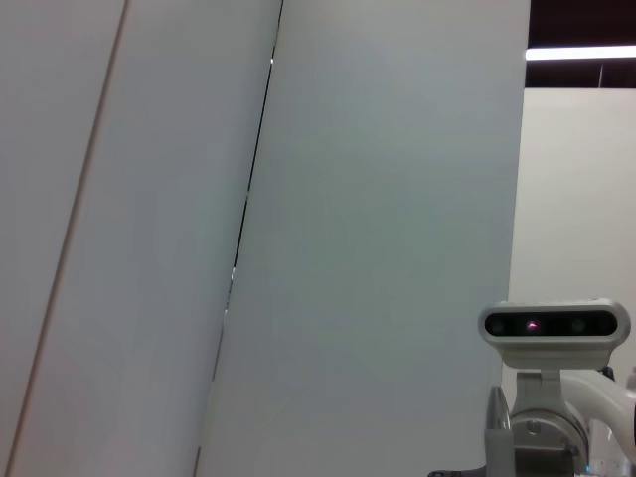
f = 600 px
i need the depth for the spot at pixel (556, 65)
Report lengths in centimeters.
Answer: 339.4 centimeters.
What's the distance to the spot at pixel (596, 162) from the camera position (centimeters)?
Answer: 268.5 centimeters.
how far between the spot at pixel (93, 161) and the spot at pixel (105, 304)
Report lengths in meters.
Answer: 0.142 meters.
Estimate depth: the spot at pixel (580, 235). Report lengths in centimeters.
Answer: 261.6 centimeters.
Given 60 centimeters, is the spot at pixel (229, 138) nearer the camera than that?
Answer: Nope.
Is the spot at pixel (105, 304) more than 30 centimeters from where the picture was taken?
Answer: Yep.
